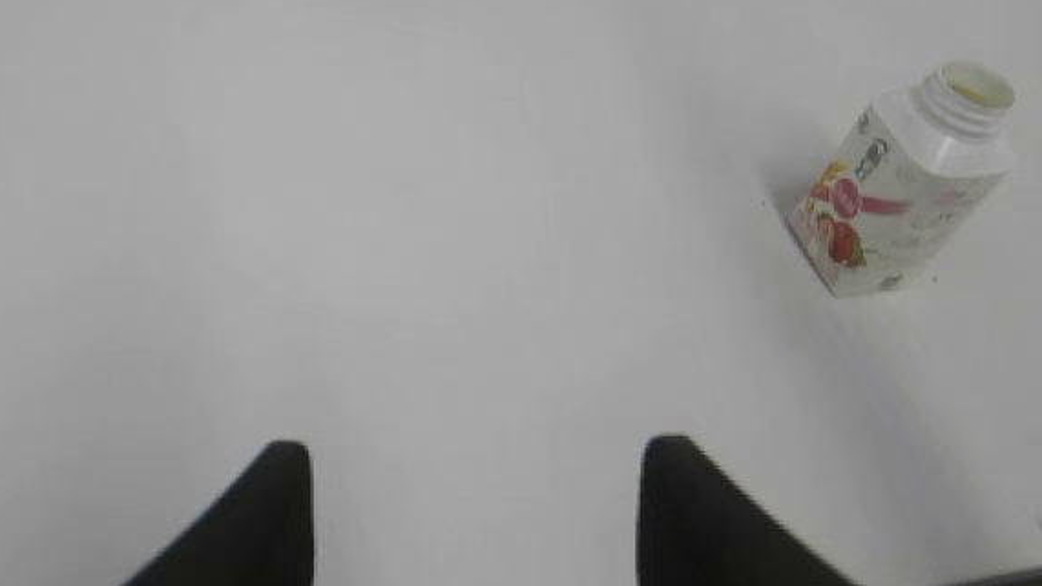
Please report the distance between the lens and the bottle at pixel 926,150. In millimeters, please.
415 mm

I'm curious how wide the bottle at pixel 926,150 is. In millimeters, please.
65 mm

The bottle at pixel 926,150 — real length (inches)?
5.0 in

